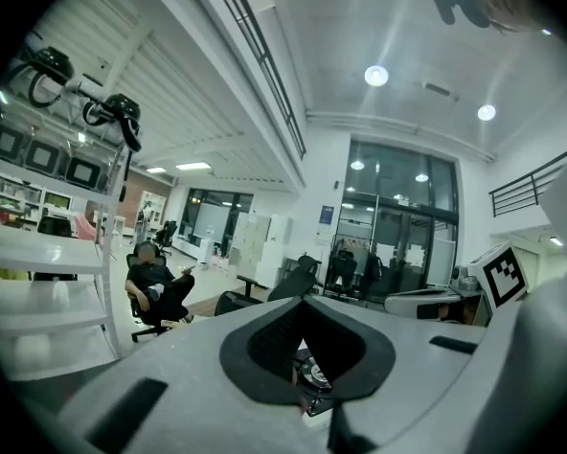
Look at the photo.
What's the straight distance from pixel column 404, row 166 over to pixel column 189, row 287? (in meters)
5.32
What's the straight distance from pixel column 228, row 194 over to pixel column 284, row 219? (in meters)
2.50
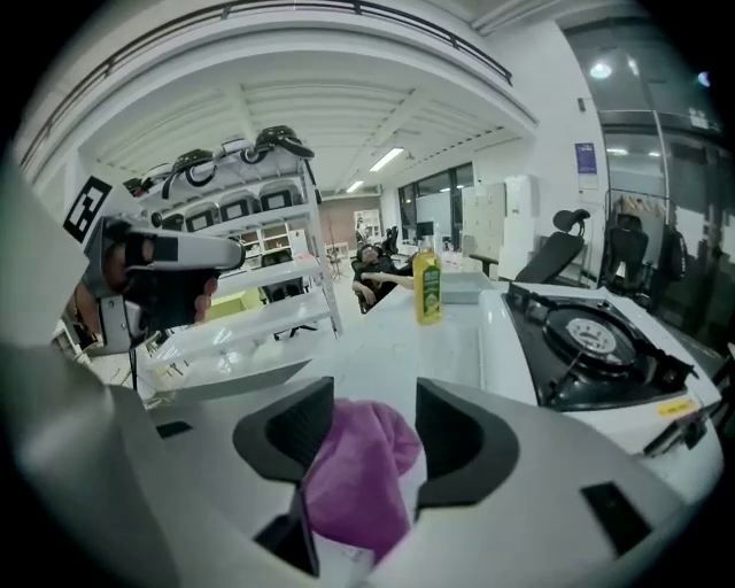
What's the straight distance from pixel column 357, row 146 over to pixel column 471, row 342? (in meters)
3.70
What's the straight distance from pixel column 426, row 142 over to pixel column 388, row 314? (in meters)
4.04
